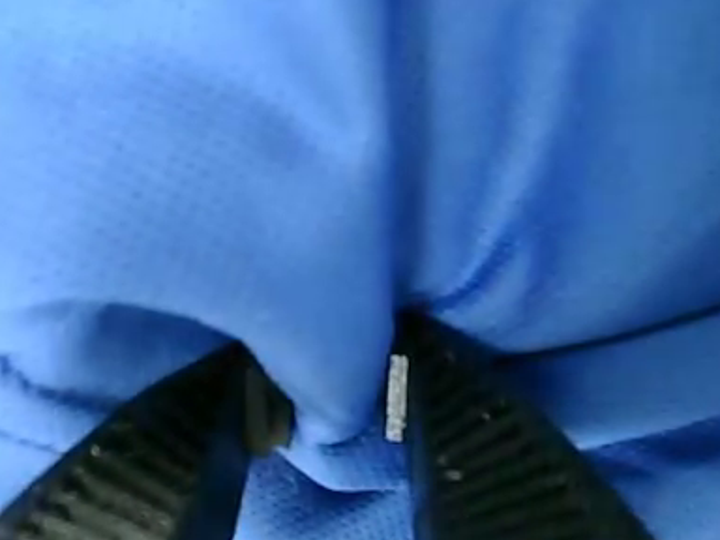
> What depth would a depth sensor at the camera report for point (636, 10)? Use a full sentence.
From where the picture was taken, point (636, 10) is about 9.8 cm away.
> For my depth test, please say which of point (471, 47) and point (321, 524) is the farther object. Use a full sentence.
Of point (471, 47) and point (321, 524), the one sitting further away is point (321, 524).
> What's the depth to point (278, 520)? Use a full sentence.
Point (278, 520) appears at a camera distance of 13.3 cm.
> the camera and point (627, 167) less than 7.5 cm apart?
no
